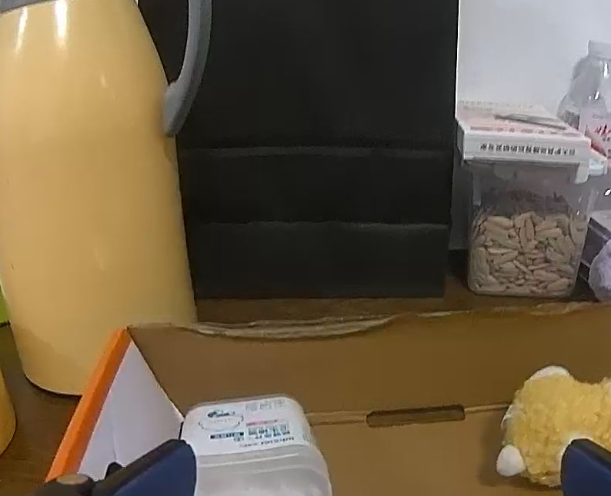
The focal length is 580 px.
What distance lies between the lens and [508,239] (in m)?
0.45

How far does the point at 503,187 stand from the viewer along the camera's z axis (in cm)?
43.1

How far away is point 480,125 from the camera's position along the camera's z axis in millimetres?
408

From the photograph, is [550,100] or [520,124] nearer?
[520,124]

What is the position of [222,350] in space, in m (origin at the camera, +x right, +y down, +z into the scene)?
(-0.046, 0.054, 0.305)

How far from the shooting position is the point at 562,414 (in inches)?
9.62

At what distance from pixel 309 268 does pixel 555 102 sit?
11.85 inches

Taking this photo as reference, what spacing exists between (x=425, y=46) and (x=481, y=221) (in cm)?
14.8

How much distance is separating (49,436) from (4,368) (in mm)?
102

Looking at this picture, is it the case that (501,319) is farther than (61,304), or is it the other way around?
(61,304)

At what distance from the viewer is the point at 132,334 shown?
0.30 metres

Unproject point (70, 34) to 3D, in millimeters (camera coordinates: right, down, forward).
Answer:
(-139, -125, 299)

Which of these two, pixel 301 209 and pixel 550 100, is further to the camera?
pixel 550 100

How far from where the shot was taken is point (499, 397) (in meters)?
0.32

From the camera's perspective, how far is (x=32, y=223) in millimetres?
319

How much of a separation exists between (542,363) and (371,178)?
204mm

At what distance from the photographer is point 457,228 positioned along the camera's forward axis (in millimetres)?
493

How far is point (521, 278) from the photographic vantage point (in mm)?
460

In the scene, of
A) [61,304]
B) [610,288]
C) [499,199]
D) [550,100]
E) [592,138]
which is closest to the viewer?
[61,304]

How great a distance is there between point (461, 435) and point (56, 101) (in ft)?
0.98

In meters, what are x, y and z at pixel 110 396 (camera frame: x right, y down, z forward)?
(-0.093, 0.067, 0.252)

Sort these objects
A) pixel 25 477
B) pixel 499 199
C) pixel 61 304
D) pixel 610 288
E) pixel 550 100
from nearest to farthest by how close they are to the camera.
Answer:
pixel 25 477, pixel 61 304, pixel 610 288, pixel 499 199, pixel 550 100

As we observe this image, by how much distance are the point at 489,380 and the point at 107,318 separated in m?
0.24
